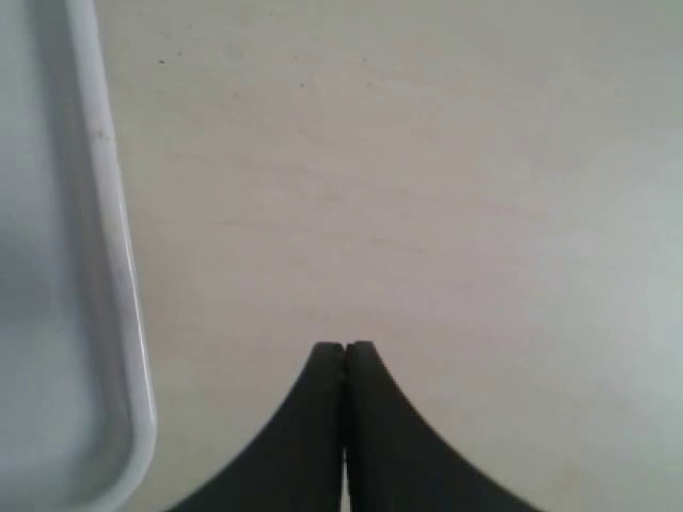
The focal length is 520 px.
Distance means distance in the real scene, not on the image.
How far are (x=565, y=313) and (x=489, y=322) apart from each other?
2.9 cm

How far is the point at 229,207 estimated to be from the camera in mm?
167

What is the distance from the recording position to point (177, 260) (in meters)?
0.166

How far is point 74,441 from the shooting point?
168mm

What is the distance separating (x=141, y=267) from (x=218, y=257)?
2.3 centimetres

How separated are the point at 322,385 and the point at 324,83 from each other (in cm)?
10.3

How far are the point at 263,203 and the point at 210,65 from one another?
0.044m

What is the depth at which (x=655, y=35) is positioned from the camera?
18.2 cm

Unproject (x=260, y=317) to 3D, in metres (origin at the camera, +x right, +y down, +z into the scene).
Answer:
(-0.026, 0.027, 0.174)

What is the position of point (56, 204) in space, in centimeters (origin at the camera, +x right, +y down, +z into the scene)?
(-8.4, -0.9, 15.8)

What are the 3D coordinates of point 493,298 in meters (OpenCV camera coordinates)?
(0.054, 0.023, 0.186)

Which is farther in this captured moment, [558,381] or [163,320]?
[558,381]

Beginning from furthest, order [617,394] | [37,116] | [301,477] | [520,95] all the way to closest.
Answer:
[617,394]
[520,95]
[37,116]
[301,477]

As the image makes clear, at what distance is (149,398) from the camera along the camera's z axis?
6.57 inches

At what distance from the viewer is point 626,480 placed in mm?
207

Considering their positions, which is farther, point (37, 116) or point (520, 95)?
point (520, 95)

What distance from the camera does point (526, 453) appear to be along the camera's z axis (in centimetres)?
19.8

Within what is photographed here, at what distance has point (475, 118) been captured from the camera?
17.6 centimetres

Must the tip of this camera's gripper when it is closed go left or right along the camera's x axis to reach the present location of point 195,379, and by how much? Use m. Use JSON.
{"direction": "left", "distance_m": 0.049}

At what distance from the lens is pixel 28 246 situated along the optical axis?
0.519 ft

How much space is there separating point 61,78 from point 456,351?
15.3cm

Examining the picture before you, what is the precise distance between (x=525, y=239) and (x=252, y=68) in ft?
0.356

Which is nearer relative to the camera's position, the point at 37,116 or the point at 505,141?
the point at 37,116

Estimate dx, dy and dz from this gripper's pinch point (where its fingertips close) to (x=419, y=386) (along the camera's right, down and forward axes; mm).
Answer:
(27, 20, 67)

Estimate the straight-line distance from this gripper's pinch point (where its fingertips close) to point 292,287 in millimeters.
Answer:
59

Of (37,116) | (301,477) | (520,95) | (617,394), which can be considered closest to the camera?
(301,477)

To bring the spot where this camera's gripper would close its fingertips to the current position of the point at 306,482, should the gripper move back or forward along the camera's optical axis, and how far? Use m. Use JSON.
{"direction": "back", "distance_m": 0.054}
